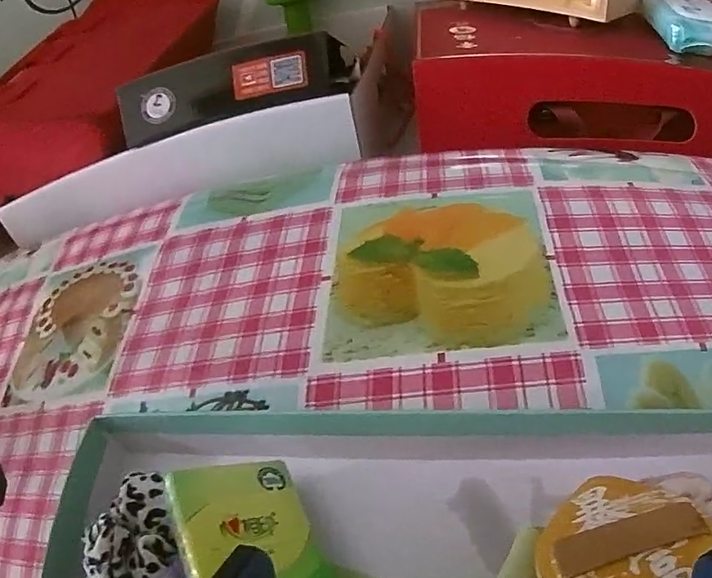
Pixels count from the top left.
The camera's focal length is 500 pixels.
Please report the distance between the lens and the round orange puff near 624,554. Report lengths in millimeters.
98 millimetres
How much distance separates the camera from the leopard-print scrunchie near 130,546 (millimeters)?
151 millimetres
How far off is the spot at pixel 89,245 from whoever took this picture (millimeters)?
366 millimetres
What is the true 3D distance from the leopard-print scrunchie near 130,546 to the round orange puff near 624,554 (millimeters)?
162 millimetres
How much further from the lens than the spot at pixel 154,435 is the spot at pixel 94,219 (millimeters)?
238 millimetres
